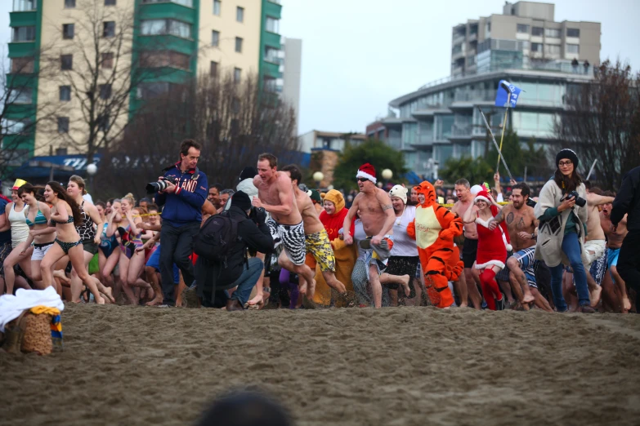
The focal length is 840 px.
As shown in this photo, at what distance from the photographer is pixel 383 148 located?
196 feet

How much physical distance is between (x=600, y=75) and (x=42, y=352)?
34038mm

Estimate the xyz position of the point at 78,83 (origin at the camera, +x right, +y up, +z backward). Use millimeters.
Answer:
(-16672, 8927, -58062)

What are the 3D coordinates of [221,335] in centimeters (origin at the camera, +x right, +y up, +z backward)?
(-99, -122, -845)

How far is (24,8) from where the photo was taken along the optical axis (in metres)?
63.4

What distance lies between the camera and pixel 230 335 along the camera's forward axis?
8.39 m

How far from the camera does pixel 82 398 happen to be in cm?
614

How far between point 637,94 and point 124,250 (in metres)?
27.8

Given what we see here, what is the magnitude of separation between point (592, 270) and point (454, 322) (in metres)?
4.27

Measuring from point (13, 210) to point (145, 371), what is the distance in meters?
7.10

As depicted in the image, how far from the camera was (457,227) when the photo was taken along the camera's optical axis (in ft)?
39.9

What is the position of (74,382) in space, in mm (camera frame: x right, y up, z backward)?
(-1933, -1337, -6641)

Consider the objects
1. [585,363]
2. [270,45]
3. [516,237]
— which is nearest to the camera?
[585,363]

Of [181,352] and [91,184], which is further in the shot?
[91,184]

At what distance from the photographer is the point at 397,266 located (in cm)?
1280

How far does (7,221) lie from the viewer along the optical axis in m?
13.3

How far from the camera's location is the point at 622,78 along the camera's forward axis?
36.0 meters

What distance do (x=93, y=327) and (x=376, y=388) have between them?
3.89m

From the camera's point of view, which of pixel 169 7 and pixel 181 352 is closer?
pixel 181 352

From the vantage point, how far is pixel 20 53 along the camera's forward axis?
62.6m

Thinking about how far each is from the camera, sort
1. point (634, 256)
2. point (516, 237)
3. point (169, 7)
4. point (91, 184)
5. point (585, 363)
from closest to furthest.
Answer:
point (585, 363), point (634, 256), point (516, 237), point (91, 184), point (169, 7)

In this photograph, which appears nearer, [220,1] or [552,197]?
[552,197]

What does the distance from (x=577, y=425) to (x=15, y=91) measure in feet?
124
